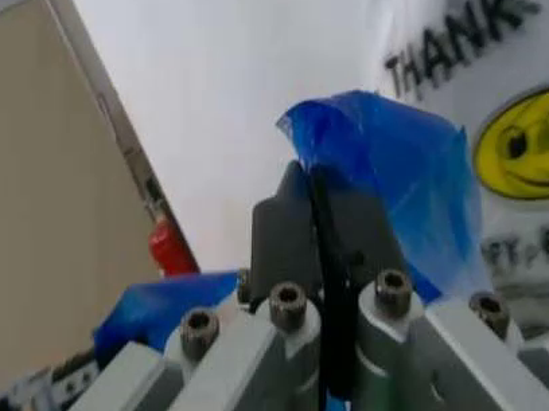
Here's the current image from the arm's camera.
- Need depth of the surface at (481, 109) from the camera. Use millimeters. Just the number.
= 353
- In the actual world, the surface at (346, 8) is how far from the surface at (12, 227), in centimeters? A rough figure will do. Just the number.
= 190
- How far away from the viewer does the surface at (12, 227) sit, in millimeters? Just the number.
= 1897
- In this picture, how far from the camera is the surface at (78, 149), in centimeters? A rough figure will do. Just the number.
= 208
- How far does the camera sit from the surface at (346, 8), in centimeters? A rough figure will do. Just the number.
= 48
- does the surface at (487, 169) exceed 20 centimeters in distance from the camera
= yes
